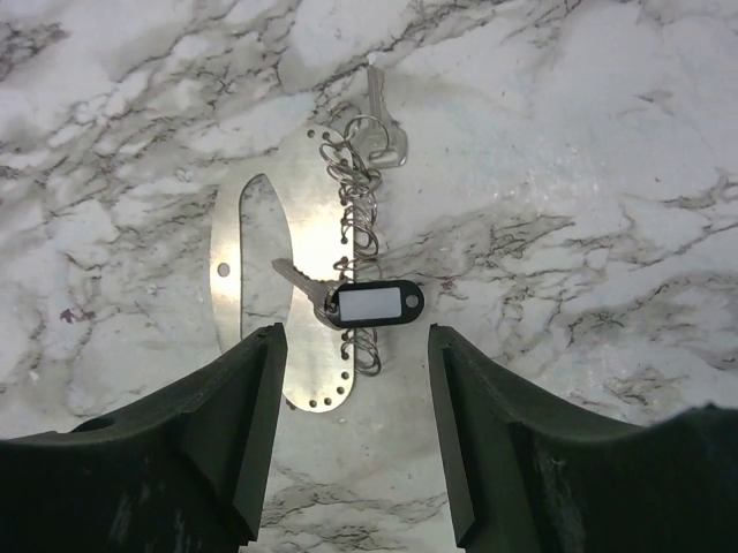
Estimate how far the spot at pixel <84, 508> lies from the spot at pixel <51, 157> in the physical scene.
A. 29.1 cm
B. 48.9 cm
A.
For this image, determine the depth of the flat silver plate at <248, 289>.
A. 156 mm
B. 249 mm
B.
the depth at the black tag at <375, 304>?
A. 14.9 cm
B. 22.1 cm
B.
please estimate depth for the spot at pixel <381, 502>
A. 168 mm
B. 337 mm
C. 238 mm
C.
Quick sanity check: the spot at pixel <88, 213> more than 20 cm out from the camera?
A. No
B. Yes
B.
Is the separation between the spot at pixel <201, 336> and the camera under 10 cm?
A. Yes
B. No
B.
